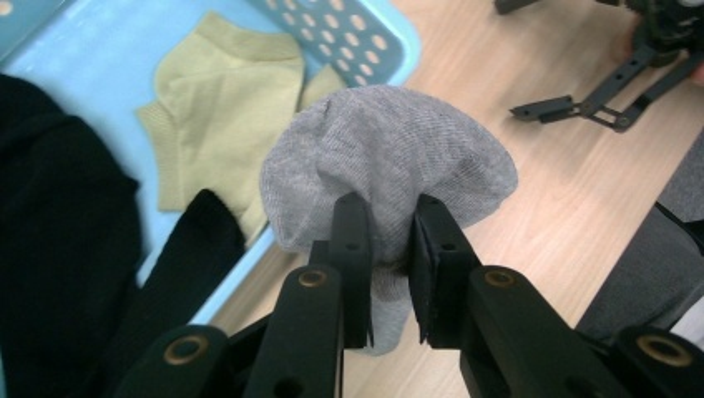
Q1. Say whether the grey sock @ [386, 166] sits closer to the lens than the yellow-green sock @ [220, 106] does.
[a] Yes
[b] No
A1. [a]

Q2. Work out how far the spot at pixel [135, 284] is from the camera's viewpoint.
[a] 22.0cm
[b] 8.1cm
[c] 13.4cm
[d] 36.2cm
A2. [a]

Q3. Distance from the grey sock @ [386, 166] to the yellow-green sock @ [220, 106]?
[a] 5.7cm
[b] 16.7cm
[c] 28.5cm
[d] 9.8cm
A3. [b]

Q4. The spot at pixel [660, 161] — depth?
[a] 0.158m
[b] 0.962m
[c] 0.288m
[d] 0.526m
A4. [c]

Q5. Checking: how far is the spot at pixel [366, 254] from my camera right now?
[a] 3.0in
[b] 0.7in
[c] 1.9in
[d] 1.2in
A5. [a]

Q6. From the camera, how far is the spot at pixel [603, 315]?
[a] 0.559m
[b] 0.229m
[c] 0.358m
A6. [c]

